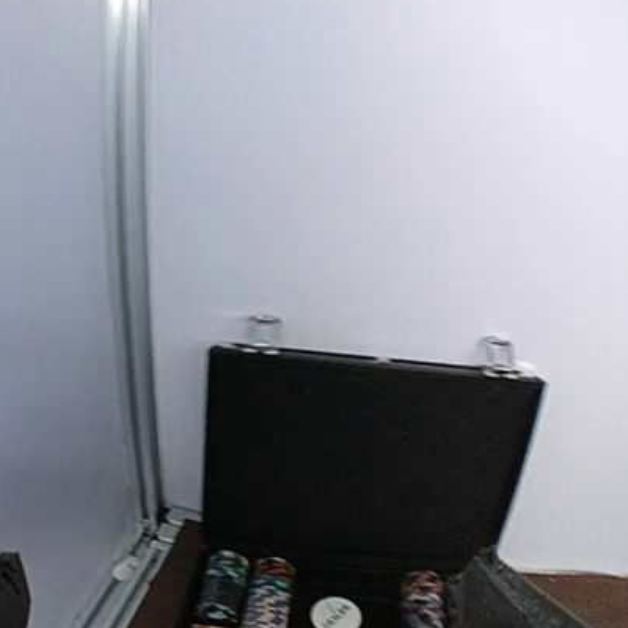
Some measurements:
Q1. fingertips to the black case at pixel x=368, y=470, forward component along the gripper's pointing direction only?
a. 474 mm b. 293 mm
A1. b

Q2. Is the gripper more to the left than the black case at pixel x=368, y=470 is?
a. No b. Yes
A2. b

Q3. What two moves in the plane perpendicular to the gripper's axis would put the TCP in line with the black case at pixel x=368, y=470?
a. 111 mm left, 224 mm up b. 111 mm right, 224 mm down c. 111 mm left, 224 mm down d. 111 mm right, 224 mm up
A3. b

